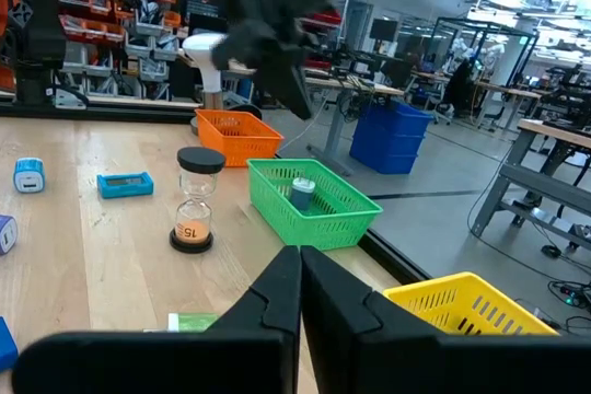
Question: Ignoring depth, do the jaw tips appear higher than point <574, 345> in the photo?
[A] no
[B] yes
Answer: B

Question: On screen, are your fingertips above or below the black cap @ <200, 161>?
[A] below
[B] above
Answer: A

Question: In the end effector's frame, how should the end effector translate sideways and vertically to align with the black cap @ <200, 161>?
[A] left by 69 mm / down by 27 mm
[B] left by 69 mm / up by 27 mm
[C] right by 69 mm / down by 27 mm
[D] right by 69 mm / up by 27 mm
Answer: A

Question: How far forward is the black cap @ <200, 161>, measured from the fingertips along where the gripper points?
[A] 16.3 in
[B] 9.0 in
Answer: B

